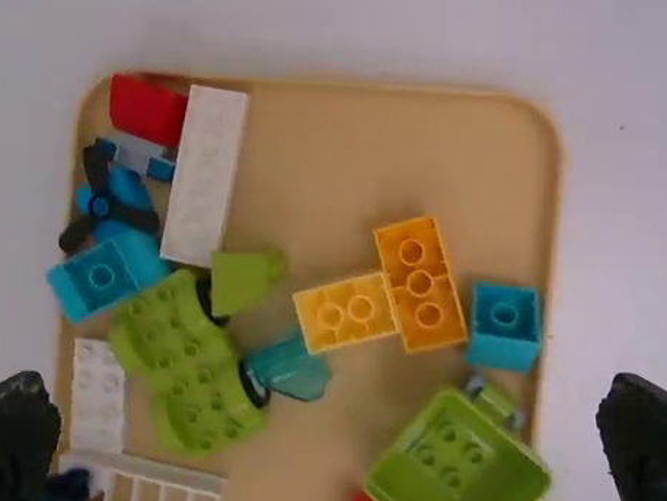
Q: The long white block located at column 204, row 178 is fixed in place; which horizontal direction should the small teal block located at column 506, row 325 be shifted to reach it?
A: left
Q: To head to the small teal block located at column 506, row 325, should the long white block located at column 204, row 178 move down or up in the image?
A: down
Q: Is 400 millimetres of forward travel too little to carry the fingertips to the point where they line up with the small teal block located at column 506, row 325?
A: no
